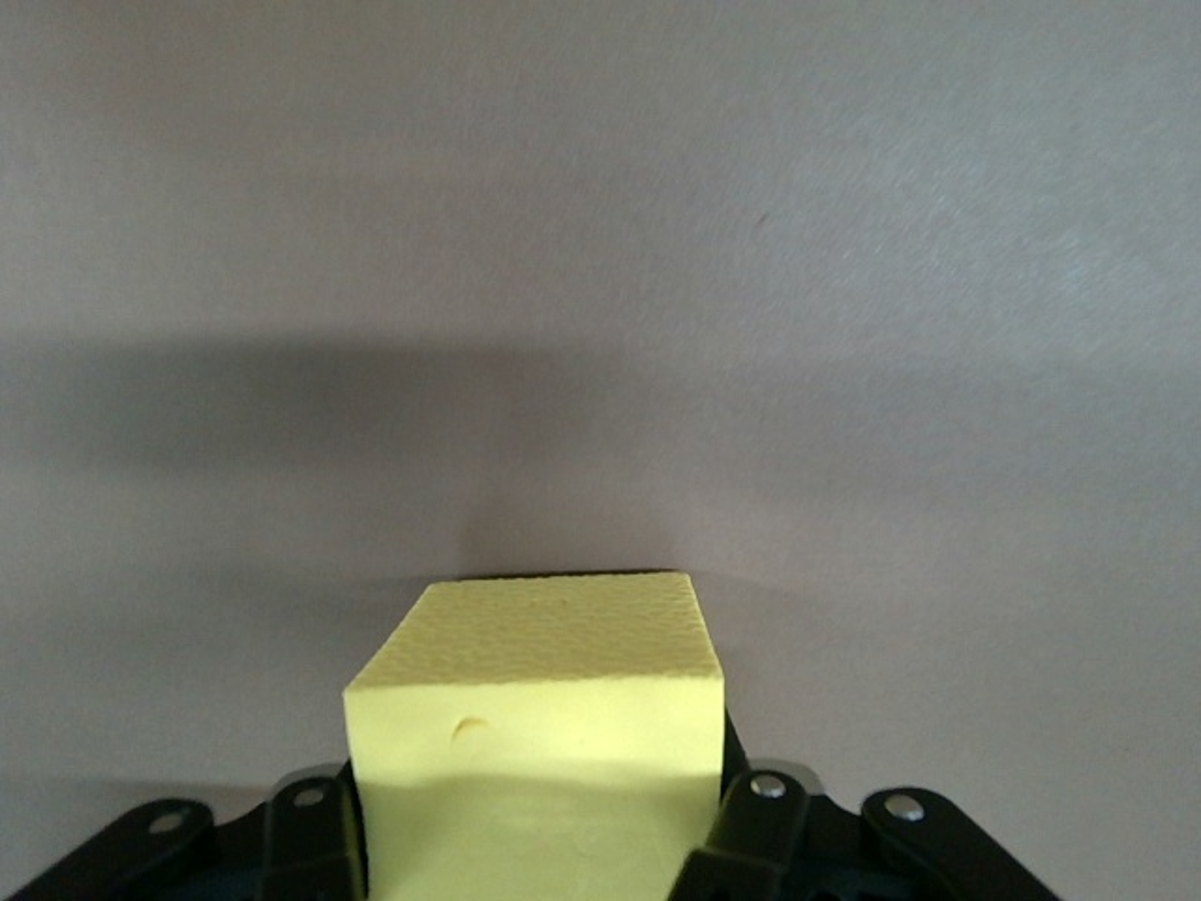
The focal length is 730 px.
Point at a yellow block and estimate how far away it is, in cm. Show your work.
Location: (535, 721)
Opposite edges: (351, 747), (721, 734)
Apparent size = sqrt((721 - 351)^2 + (747 - 734)^2) = 370 px
Physical size ≈ 5.7 cm
Distance = focal length * physical size / apparent size = 730 * 5.7 / 370 = 11.2 cm
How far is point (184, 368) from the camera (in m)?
0.171
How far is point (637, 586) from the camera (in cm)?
16.2
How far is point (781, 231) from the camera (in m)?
0.160
